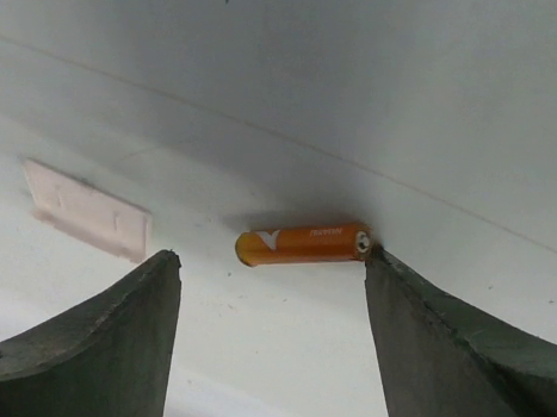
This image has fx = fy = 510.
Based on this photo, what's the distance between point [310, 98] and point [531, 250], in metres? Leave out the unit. 0.063
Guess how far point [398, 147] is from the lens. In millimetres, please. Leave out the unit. 108
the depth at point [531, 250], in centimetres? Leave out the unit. 12.0
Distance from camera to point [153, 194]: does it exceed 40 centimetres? no
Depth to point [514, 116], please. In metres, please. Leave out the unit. 0.091
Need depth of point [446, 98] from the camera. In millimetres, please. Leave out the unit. 93
